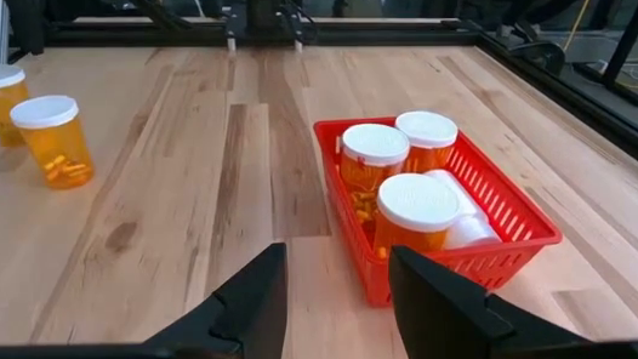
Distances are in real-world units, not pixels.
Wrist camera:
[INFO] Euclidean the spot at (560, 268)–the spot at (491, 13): 274.5 centimetres.
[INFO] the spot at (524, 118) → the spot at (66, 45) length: 67.3 centimetres.
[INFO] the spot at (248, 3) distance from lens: 63.2 centimetres.
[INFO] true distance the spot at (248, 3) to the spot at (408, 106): 32.9 centimetres.
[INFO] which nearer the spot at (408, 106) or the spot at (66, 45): The spot at (408, 106).
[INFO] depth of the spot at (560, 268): 27.5 centimetres.
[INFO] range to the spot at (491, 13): 259.3 centimetres.
